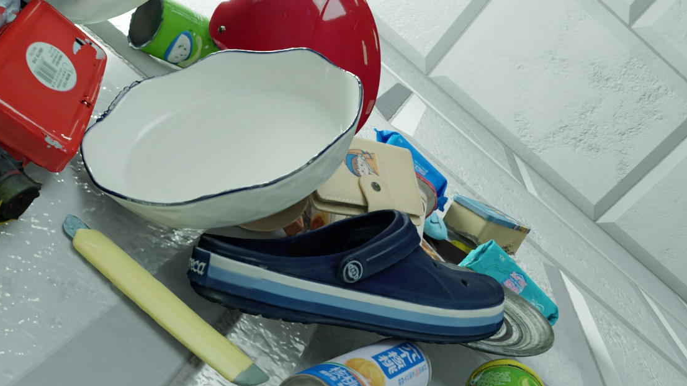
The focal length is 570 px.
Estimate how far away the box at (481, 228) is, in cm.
93.7
